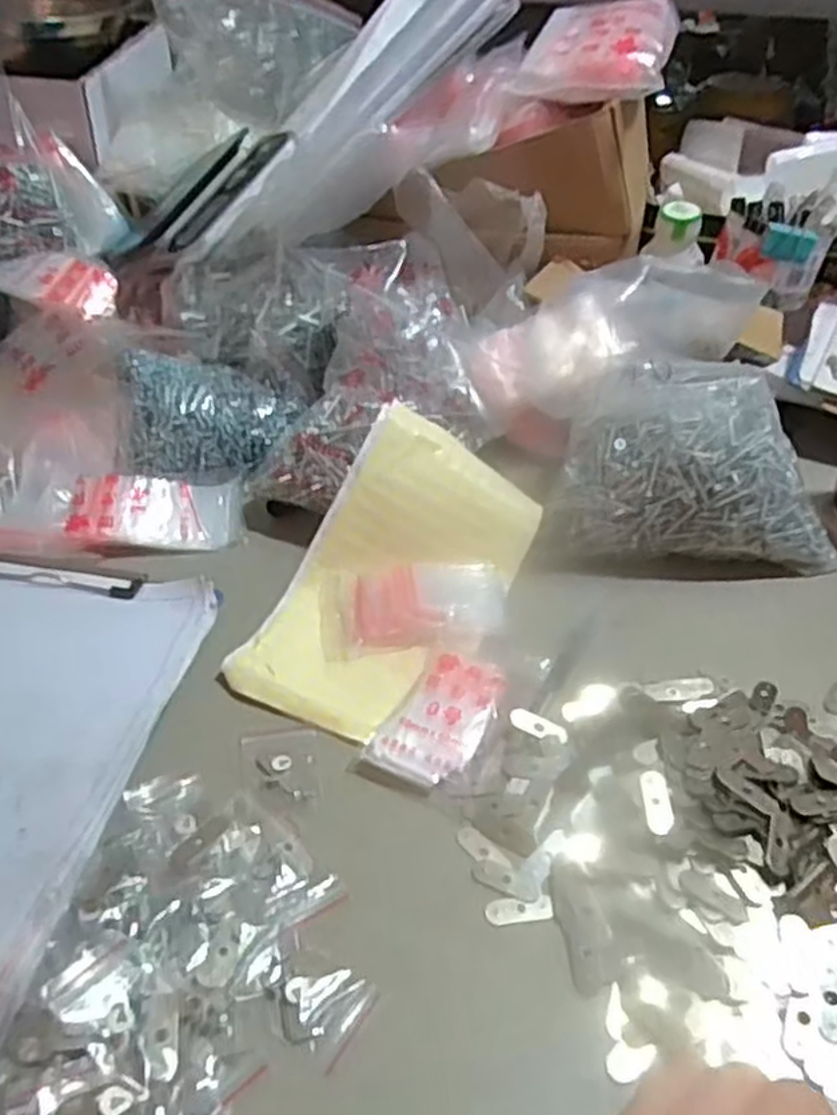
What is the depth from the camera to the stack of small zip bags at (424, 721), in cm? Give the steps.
Edges: (490, 663), (397, 779)
True size parallel to the image plane ≈ 8.1 cm
Size in the image = sqrt((490 - 397)^2 + (779 - 663)^2) = 149 px
Focal length ≈ 860 px
Distance from the camera = focal length * true size / size in the image = 860 * 8.1 / 149 = 46.8 cm
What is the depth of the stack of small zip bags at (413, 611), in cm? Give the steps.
Edges: (322, 615), (505, 602)
True size parallel to the image plane ≈ 11.4 cm
Size in the image = sqrt((505 - 322)^2 + (615 - 602)^2) = 183 px
Distance from the camera = focal length * true size / size in the image = 860 * 11.4 / 183 = 53.6 cm
